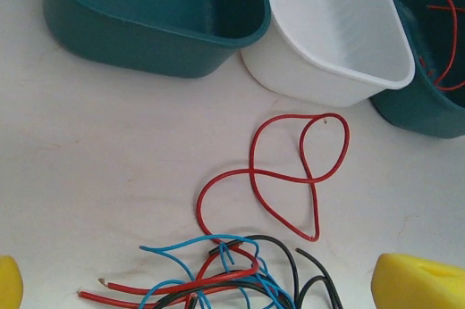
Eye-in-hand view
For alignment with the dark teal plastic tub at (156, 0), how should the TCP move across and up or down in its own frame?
Move 3.2cm left and 5.1cm up.
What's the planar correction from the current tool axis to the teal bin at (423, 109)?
Shift 22.3cm right and 4.6cm down.
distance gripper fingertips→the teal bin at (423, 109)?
Something like 34.0cm.
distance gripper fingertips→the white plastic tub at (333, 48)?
Something like 36.3cm.
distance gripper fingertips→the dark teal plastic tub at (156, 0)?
Something like 26.5cm.
